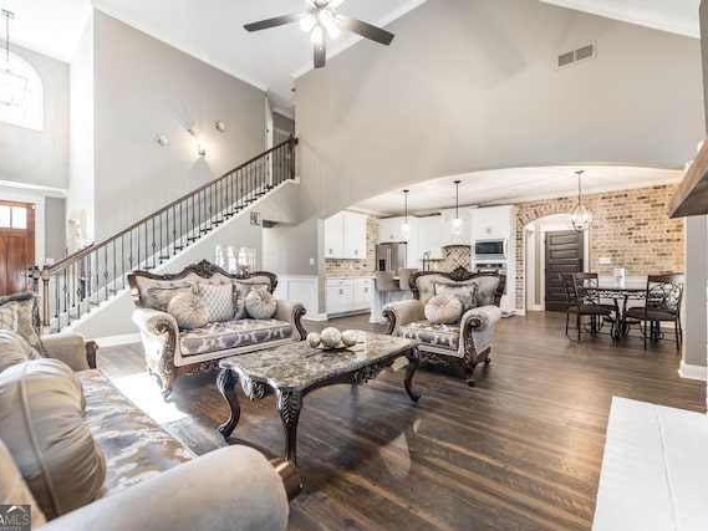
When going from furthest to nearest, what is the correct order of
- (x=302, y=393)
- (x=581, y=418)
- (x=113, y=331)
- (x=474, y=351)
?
(x=113, y=331), (x=474, y=351), (x=581, y=418), (x=302, y=393)

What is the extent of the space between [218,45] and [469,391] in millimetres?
7177

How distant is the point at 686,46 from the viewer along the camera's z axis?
3391mm

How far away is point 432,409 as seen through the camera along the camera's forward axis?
2.53 metres

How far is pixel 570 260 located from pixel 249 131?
7.62 meters

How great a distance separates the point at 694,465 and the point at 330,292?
557cm

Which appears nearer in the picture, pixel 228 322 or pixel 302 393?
pixel 302 393

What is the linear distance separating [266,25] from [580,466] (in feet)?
14.9

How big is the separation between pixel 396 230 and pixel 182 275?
581 cm

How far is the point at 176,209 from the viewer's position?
240 inches

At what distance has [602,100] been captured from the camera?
3.87m

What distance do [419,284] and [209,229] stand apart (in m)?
4.04

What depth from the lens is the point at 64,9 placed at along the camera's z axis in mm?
5140

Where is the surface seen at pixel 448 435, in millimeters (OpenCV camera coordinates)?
(598, 1081, 2139)

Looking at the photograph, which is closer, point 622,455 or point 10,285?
point 622,455

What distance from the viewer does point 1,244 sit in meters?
5.88

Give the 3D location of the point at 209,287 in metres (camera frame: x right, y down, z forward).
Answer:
(-1.55, 0.24, 3.59)

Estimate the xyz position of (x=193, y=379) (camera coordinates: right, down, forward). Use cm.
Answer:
(-155, 110, 322)

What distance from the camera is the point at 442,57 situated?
197 inches

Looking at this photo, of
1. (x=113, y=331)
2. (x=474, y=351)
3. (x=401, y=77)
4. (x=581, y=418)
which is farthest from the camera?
(x=401, y=77)

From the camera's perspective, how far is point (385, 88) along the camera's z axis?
5680mm

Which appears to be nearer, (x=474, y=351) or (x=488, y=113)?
(x=474, y=351)

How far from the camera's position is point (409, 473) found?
1752 millimetres
